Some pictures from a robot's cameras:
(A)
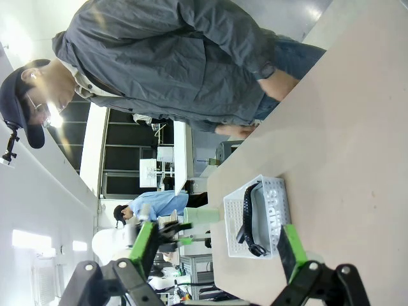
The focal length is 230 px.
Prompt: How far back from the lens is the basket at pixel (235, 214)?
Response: 79.7 cm

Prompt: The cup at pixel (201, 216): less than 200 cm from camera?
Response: Yes

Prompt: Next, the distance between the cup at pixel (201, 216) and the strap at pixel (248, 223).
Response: 51.1 cm

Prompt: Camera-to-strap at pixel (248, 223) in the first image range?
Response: 55.6 cm

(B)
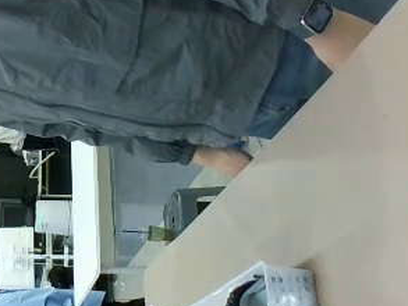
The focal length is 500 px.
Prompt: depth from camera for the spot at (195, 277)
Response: 91.4 cm

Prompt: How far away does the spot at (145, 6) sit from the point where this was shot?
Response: 62.1 cm

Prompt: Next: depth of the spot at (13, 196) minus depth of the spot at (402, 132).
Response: 486.7 cm

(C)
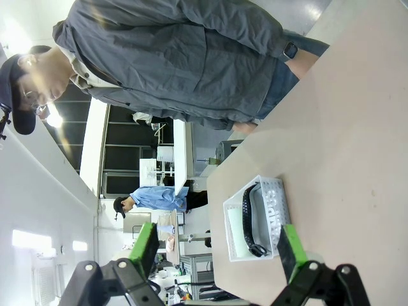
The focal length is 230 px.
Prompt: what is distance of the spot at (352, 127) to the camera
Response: 36.2 cm

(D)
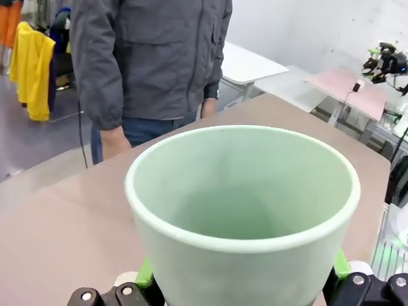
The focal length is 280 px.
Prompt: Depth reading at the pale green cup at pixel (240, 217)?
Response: 13.6 cm

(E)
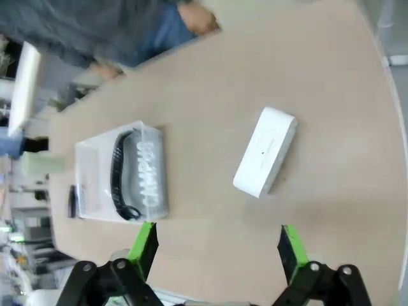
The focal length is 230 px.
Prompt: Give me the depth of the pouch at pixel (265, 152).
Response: 32.3 cm

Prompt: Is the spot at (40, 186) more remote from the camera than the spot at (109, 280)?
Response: Yes

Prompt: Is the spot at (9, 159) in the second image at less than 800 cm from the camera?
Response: Yes

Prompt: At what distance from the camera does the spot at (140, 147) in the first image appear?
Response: 552.4 cm

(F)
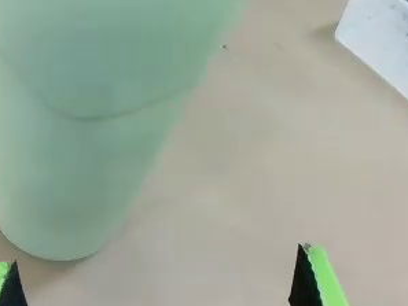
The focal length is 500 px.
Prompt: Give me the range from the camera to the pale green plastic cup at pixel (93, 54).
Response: 12.2 cm

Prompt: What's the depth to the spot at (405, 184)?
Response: 35.0 cm

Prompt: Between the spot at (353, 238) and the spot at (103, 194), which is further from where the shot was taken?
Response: The spot at (353, 238)

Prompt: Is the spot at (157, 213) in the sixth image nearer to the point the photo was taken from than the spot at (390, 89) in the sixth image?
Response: Yes

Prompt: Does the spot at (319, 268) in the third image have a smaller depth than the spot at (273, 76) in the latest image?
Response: Yes

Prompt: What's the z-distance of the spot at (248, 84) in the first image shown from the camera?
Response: 63.5 cm

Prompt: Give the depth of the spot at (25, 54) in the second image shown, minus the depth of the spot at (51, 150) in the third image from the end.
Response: -113.2 cm

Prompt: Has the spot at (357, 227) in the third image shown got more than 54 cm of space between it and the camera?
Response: No

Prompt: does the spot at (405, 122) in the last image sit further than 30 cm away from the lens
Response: Yes

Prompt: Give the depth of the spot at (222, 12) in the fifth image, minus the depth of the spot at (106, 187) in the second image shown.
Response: -89.0 cm

